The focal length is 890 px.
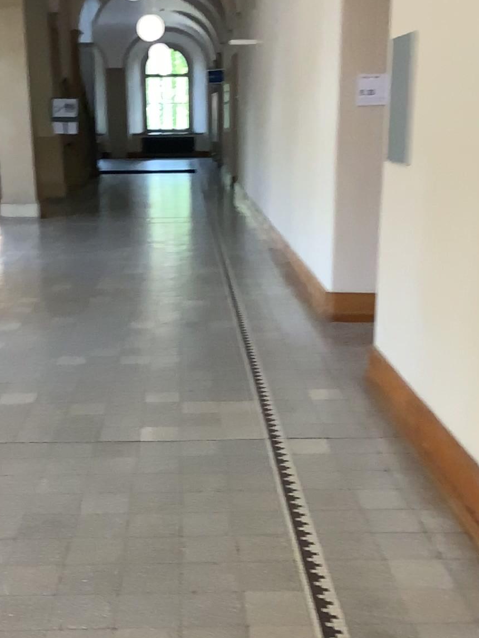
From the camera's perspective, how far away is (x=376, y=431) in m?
4.32

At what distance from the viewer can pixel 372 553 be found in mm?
3094

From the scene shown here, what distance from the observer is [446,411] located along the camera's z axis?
11.9 ft

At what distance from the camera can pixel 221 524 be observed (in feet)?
10.9

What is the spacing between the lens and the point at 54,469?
3805mm

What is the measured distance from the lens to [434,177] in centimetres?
381

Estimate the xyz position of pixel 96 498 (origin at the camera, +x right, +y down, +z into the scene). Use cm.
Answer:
(-57, 72, 351)

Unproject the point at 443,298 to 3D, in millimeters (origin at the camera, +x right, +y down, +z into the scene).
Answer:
(822, -81, 3655)

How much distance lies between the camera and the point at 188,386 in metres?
4.96

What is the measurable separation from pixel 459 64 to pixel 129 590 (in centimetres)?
226

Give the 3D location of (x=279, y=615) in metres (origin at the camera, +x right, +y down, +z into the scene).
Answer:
(0.13, 0.91, 2.68)

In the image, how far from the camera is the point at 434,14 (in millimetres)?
3824

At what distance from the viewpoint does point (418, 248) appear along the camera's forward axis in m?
4.07
